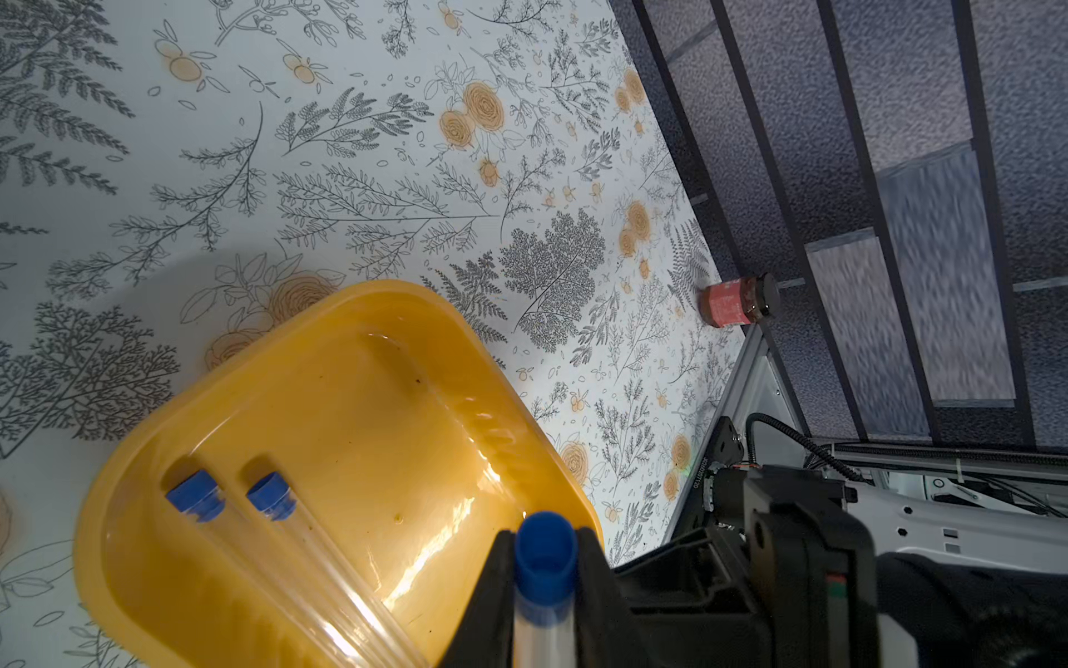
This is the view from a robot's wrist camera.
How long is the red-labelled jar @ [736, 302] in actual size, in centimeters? 9.7 cm, roughly.
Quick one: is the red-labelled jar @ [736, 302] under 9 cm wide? yes
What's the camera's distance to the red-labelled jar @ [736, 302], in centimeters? Roughly 45.1 cm from the viewpoint.
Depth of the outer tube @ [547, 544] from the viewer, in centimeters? It's about 8.4 cm away.
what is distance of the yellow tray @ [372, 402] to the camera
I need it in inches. Maybe 8.9 in.
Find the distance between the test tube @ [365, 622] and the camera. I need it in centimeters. Around 21.0 cm.
